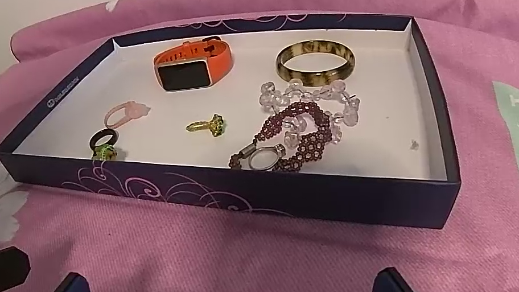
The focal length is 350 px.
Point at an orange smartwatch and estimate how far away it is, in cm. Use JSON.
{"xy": [191, 65], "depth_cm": 25.6}
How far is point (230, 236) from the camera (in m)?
0.166
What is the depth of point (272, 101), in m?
0.234
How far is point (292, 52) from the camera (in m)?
0.272
